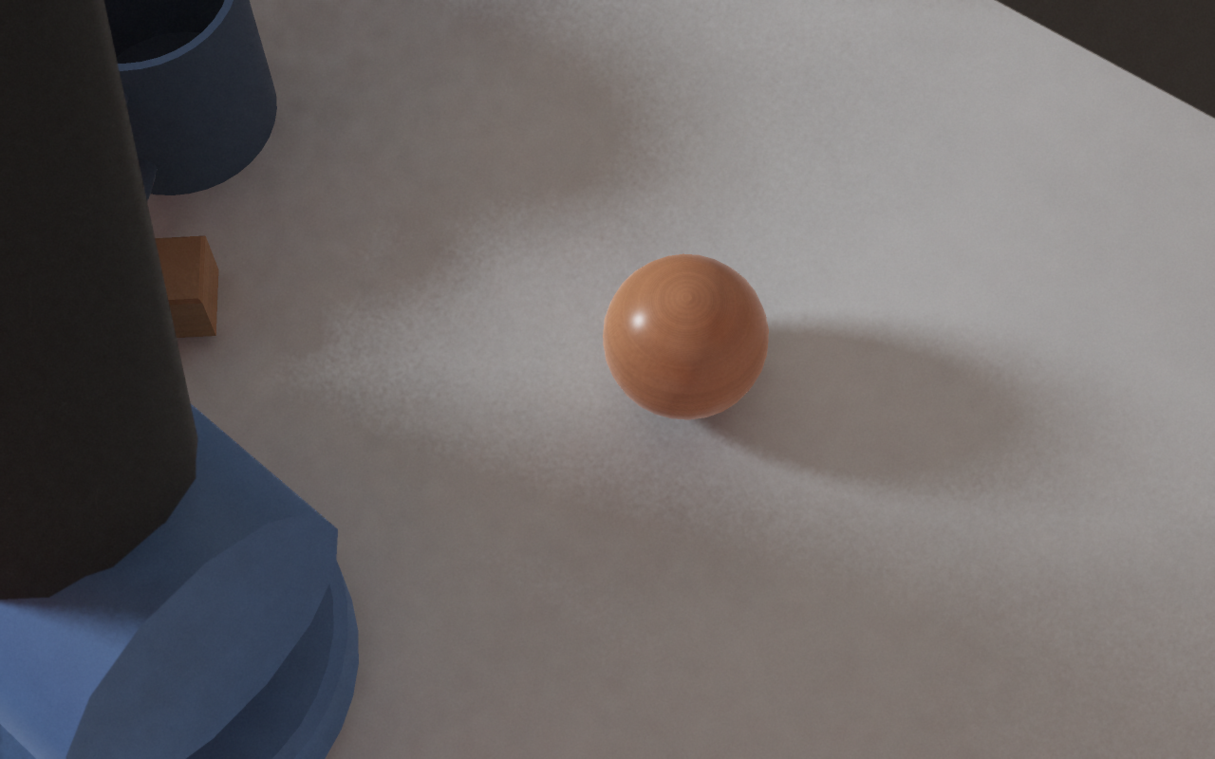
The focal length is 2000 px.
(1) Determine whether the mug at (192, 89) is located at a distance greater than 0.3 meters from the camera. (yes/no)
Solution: yes
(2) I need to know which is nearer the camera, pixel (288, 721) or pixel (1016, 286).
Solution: pixel (288, 721)
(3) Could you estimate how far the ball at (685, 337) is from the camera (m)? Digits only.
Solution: 0.65
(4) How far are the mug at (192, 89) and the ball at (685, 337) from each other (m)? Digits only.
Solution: 0.19
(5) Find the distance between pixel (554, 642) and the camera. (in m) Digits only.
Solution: 0.67
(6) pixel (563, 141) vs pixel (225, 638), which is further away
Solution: pixel (563, 141)
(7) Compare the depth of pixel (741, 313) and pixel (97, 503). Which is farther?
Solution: pixel (741, 313)
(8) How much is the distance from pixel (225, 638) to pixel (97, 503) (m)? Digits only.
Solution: 0.08
